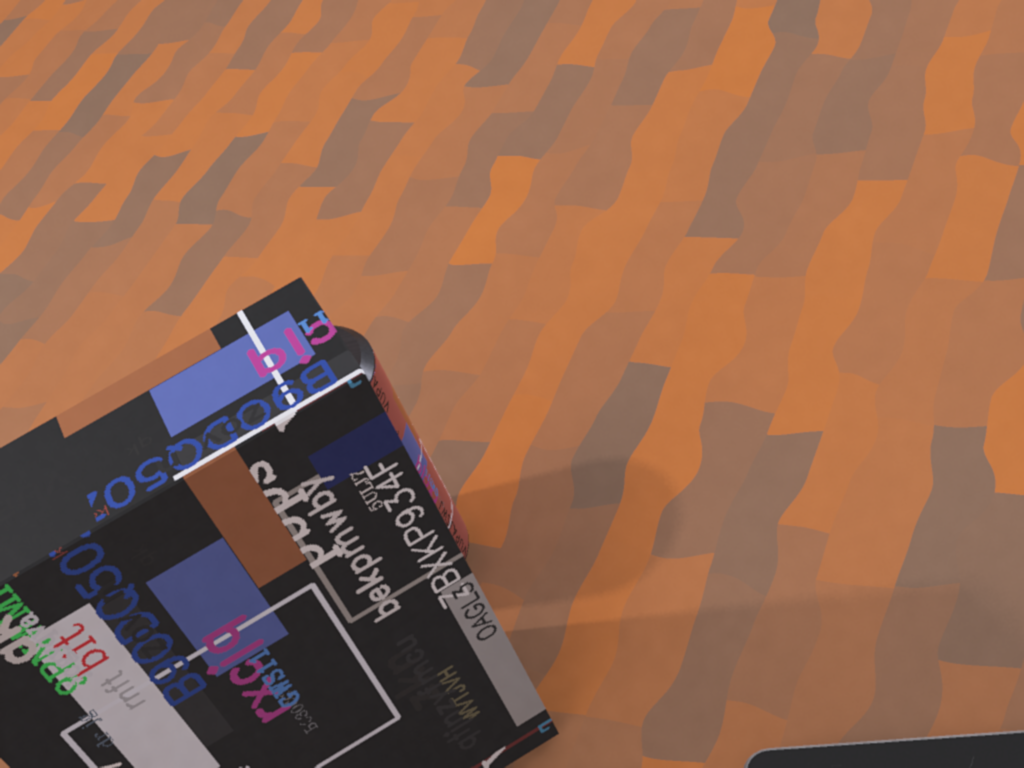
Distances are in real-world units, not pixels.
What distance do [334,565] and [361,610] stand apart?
0.025 m

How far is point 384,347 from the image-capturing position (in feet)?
2.817

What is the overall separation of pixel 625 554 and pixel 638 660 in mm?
56

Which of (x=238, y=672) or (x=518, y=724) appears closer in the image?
(x=238, y=672)

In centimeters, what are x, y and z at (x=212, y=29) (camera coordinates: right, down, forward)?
(-20.8, -24.6, 116.1)

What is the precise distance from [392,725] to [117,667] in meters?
0.115

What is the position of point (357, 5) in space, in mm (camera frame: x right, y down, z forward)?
(-103, -253, 1119)

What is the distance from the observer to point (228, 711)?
0.575 meters

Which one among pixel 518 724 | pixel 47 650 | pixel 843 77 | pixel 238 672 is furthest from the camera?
pixel 843 77

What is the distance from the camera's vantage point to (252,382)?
53.5 centimetres

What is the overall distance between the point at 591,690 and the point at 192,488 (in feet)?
0.717

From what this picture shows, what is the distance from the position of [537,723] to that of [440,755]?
0.133 ft

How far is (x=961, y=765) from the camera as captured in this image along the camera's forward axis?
1.917ft

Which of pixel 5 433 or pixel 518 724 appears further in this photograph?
pixel 5 433

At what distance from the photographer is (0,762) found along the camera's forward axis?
742 mm

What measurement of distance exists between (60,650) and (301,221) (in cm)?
46.8

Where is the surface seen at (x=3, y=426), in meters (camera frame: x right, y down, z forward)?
(-0.278, 0.023, 0.916)

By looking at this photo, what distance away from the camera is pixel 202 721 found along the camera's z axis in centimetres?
57.2

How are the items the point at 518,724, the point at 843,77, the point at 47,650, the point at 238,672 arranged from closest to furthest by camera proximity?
the point at 47,650 < the point at 238,672 < the point at 518,724 < the point at 843,77

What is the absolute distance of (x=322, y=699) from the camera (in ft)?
1.938

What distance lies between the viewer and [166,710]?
56.2 centimetres

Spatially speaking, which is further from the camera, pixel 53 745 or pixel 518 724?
pixel 518 724

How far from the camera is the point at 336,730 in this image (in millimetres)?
602
